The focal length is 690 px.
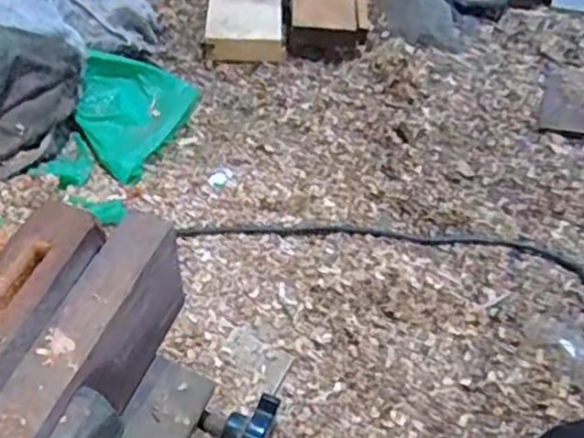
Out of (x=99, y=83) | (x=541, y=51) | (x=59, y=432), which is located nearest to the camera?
(x=59, y=432)

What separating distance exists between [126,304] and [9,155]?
35.5cm

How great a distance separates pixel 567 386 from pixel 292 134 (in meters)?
0.408

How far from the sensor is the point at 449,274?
66.5cm

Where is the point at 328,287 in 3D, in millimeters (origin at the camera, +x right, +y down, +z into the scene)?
(32, 62, 622)

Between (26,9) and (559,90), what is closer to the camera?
(26,9)

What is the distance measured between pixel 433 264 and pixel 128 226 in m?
0.381

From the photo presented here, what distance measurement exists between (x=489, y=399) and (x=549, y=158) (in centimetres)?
35.4

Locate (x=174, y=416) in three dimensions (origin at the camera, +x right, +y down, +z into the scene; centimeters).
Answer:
(-6.9, 11.7, 39.3)

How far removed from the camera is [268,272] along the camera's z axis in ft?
2.101

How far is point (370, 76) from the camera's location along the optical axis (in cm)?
92.8

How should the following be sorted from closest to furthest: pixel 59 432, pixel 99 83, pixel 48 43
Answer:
pixel 59 432, pixel 48 43, pixel 99 83

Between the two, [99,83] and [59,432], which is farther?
[99,83]

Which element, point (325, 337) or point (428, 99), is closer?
point (325, 337)

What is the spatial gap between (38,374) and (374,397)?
13.73 inches

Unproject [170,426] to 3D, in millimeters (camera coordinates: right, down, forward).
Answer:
(-71, 122, 389)

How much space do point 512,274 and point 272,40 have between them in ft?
1.452

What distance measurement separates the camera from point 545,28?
1022mm

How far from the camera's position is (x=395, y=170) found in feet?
2.601

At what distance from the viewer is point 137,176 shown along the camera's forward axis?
72.1 cm

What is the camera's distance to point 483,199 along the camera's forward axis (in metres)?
0.787

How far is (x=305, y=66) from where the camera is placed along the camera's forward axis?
93.2cm

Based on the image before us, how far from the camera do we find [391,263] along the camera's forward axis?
2.130 feet
